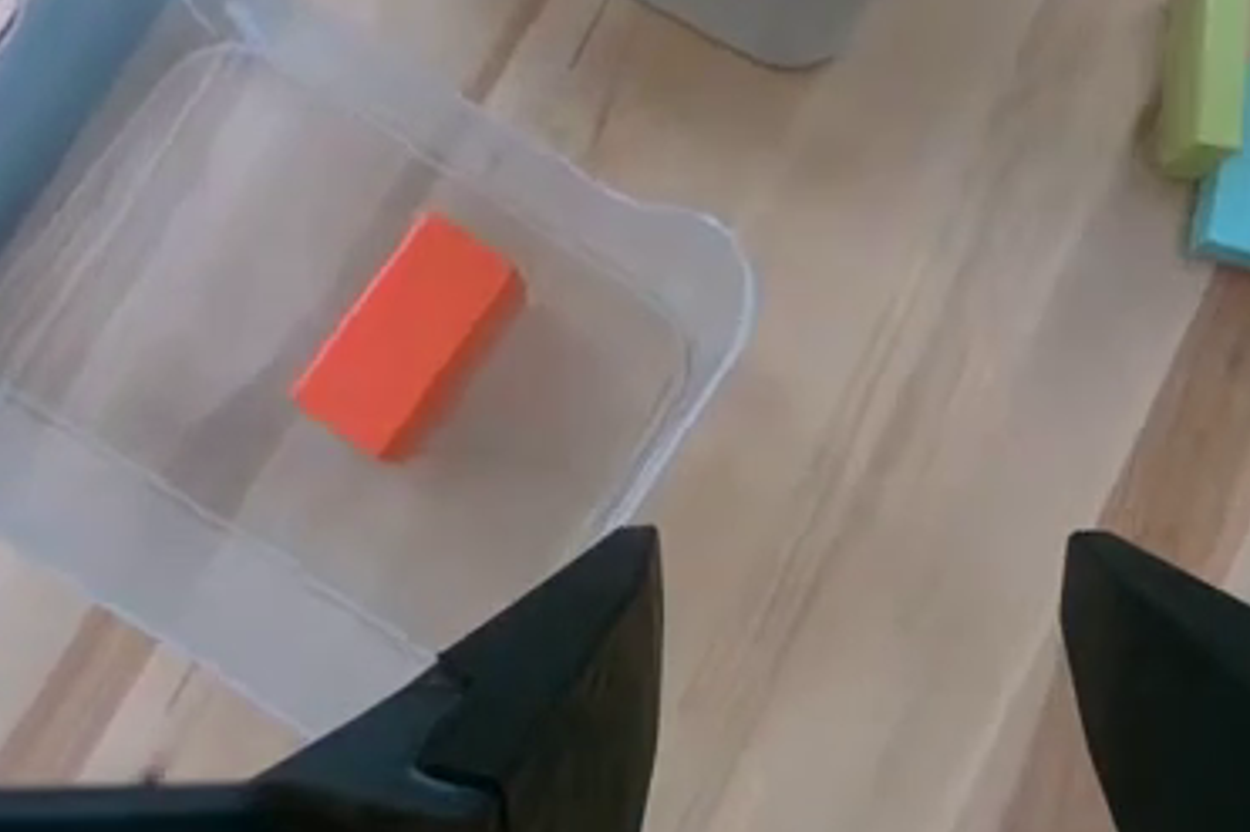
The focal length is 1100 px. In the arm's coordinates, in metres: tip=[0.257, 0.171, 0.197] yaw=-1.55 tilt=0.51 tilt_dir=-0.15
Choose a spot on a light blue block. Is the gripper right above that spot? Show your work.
Light blue block: pixel (1244, 234)
Going straight down, the gripper lands at: (761, 576)
Gap right in the picture: about 0.148 m
Gap up in the picture: about 0.103 m
Picture right, in the arm's axes = (cos(yaw), sin(yaw)) = (cos(-1.55), sin(-1.55)) = (0.021, -1.000)
Picture up, in the arm's axes = (-sin(yaw), cos(yaw)) = (1.000, 0.021)
Move = gap right * picture right + gap up * picture up = 0.148 * (0.021, -1.000) + 0.103 * (1.000, 0.021) = (0.106, -0.146) m
New position = tip + move = (0.257, 0.171) + (0.106, -0.146) = (0.363, 0.025) m
Distance to move = sqrt(0.106^2 + (-0.146)^2) = 0.180 m
Lined up (within 0.02 m)? 0.180 >= 0.02, so no
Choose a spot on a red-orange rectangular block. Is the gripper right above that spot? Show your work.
Red-orange rectangular block: pixel (375, 389)
Going straight down, the gripper lands at: (761, 576)
Gap right in the picture: about -0.101 m
Gap up in the picture: about 0.048 m
Picture right, in the arm's axes = (cos(yaw), sin(yaw)) = (cos(-1.55), sin(-1.55)) = (0.021, -1.000)
Picture up, in the arm's axes = (-sin(yaw), cos(yaw)) = (1.000, 0.021)
Move = gap right * picture right + gap up * picture up = -0.101 * (0.021, -1.000) + 0.048 * (1.000, 0.021) = (0.046, 0.102) m
New position = tip + move = (0.257, 0.171) + (0.046, 0.102) = (0.303, 0.273) m
Distance to move = sqrt(0.046^2 + 0.102^2) = 0.112 m
Lined up (within 0.02 m)? 0.112 >= 0.02, so no
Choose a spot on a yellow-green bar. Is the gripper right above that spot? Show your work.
Yellow-green bar: pixel (1207, 5)
Going straight down, the gripper lands at: (761, 576)
Gap right in the picture: about 0.135 m
Gap up in the picture: about 0.170 m
Picture right, in the arm's axes = (cos(yaw), sin(yaw)) = (cos(-1.55), sin(-1.55)) = (0.021, -1.000)
Picture up, in the arm's axes = (-sin(yaw), cos(yaw)) = (1.000, 0.021)
Move = gap right * picture right + gap up * picture up = 0.135 * (0.021, -1.000) + 0.170 * (1.000, 0.021) = (0.173, -0.131) m
New position = tip + move = (0.257, 0.171) + (0.173, -0.131) = (0.430, 0.040) m
Distance to move = sqrt(0.173^2 + (-0.131)^2) = 0.217 m
Lined up (within 0.02 m)? 0.217 >= 0.02, so no
